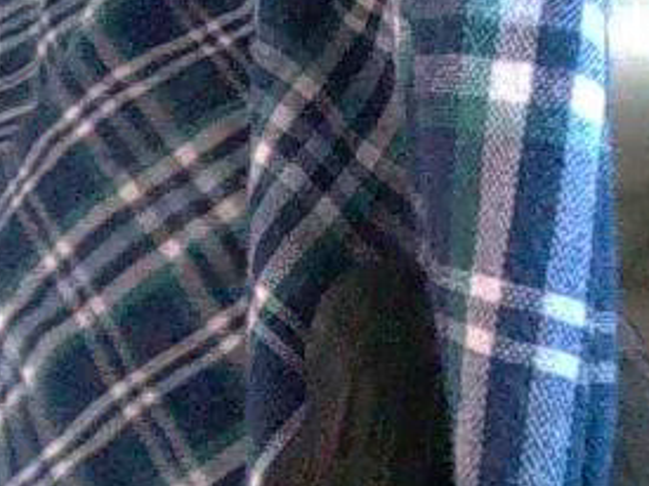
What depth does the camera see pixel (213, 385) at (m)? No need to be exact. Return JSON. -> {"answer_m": 0.12}
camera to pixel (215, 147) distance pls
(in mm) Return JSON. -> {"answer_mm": 128}
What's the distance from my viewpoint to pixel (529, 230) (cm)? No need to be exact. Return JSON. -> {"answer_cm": 6}
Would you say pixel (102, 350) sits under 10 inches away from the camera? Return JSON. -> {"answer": true}
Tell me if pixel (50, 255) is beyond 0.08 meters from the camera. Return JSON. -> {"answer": true}
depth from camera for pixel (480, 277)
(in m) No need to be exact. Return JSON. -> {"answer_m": 0.06}
